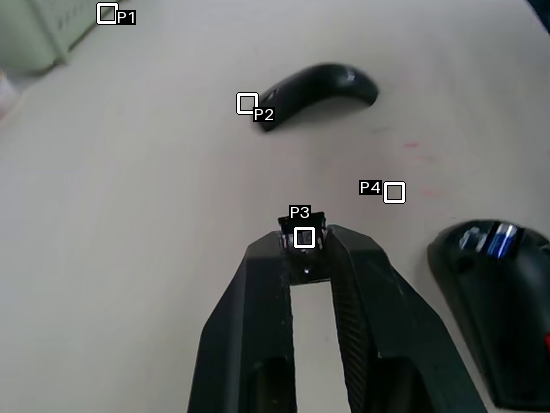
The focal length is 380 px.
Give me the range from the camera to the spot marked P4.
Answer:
26.7 centimeters.
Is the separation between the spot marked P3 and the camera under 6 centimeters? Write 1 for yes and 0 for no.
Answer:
0
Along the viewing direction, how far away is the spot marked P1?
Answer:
65.0 centimeters.
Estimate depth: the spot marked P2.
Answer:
37.3 centimeters.
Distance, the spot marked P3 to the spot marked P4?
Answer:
18.3 centimeters.
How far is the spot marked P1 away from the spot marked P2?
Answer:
45.1 centimeters.
